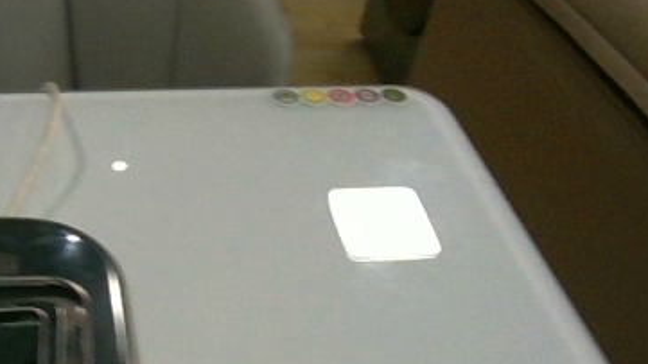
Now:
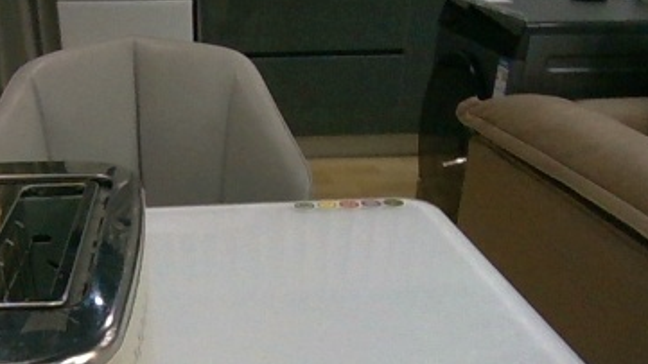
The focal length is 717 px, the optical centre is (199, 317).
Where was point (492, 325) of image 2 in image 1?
[520, 322]
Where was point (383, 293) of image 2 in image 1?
[391, 262]
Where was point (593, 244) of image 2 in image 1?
[581, 106]
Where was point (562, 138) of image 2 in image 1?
out of view
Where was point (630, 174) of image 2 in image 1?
[643, 30]
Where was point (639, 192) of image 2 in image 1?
out of view
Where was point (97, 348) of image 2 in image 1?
out of view
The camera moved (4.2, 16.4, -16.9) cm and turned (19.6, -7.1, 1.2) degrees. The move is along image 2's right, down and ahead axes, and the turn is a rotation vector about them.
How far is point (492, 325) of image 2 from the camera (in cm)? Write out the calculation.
In image 1: (520, 322)
Lens distortion: small
Without the rotation = (520, 322) rotated by (-19.6, 7.1, -1.2) degrees = (663, 579)
Shift in y = 579 - 325 = 254 px
Pixels from centre = 579 - 317 = 262 px
Depth = (focal length · move down - pixels from centre · move ahead) / shift = (717 · 16.4 - 262 · (-16.9)) / 254 = (11758.8 - (-4427.8)) / 254 = 16186.6 / 254 = 63.7 cm
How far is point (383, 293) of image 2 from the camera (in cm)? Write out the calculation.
In image 1: (391, 262)
Lens distortion: small
Without the rotation = (391, 262) rotated by (-19.6, 7.1, -1.2) degrees = (500, 510)
Shift in y = 510 - 293 = 217 px
Pixels from centre = 510 - 317 = 193 px
Depth = (focal length · move down - pixels from centre · move ahead) / shift = (717 · 16.4 - 193 · (-16.9)) / 217 = (11758.8 - (-3261.7)) / 217 = 15020.5 / 217 = 69.2 cm
